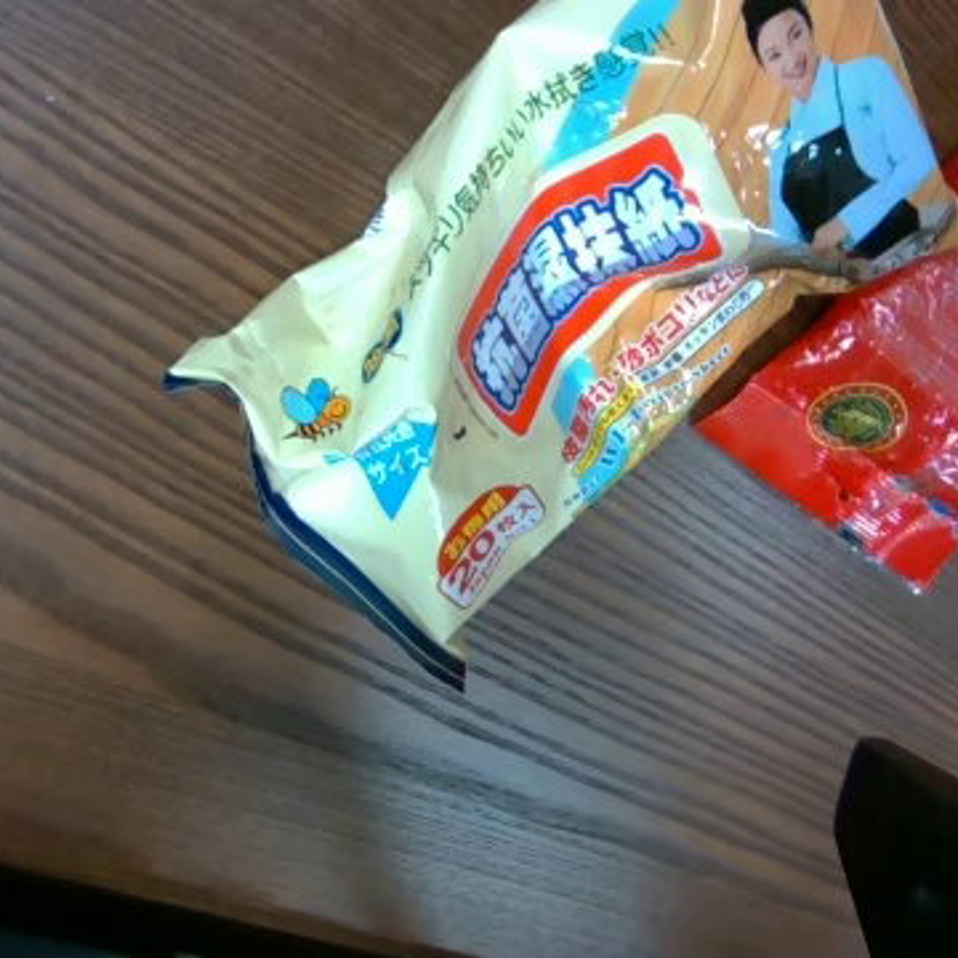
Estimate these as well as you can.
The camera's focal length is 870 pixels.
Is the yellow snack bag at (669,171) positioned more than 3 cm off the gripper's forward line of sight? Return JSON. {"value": true}
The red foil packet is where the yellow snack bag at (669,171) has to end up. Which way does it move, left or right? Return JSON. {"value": "right"}
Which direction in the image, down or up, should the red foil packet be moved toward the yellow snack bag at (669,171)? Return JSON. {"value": "up"}
